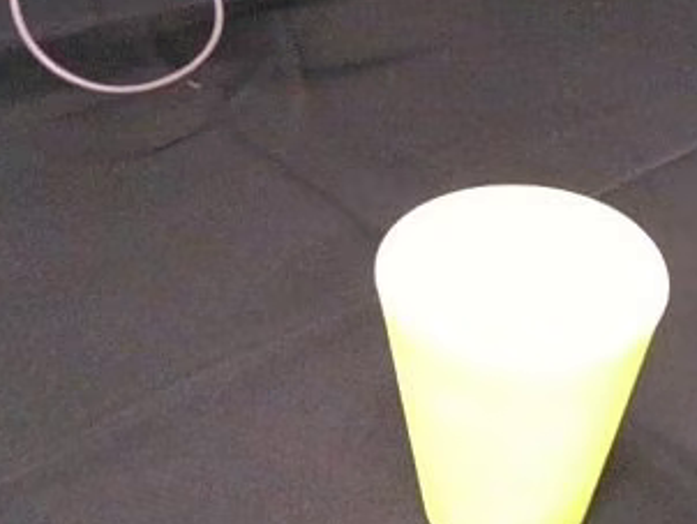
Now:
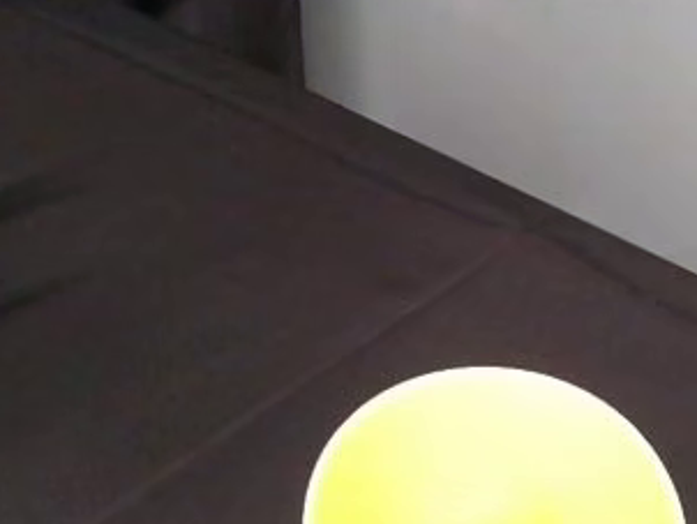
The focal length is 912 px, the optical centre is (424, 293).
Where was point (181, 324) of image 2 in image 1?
[547, 91]
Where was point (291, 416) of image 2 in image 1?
[687, 175]
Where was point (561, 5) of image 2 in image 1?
out of view
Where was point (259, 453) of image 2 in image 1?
[661, 202]
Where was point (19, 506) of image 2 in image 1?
hidden
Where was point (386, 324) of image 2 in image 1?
out of view
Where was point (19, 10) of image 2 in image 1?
out of view
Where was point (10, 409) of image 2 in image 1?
[388, 145]
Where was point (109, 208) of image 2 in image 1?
out of view
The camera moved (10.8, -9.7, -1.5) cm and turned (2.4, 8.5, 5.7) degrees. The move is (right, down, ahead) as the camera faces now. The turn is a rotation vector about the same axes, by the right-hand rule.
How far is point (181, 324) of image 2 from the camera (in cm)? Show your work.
Same point in image 1: (547, 91)
Lens distortion: small
With the camera's turn undone = (547, 91) rotated by (-2.4, -8.5, -5.7) degrees = (392, 128)
Parallax in x = 392 − 181 = 211 px
Pixels from centre = 392 − 424 = -32 px
Depth = (focal length × move right − pixels from centre × move ahead) / parallax = (912 × 10.8 − (-32) × (-1.5)) / 211 = (9849.6 − 48) / 211 = 9801.6 / 211 = 46.5 cm
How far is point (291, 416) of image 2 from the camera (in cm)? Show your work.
Same point in image 1: (687, 175)
Lens distortion: small
With the camera's turn undone = (687, 175) rotated by (-2.4, -8.5, -5.7) degrees = (534, 199)
Parallax in x = 534 − 291 = 243 px
Pixels from centre = 534 − 424 = 110 px
Depth = (focal length × move right − pixels from centre × move ahead) / parallax = (912 × 10.8 − 110 × (-1.5)) / 243 = (9849.6 − (-165)) / 243 = 10014.6 / 243 = 41.2 cm
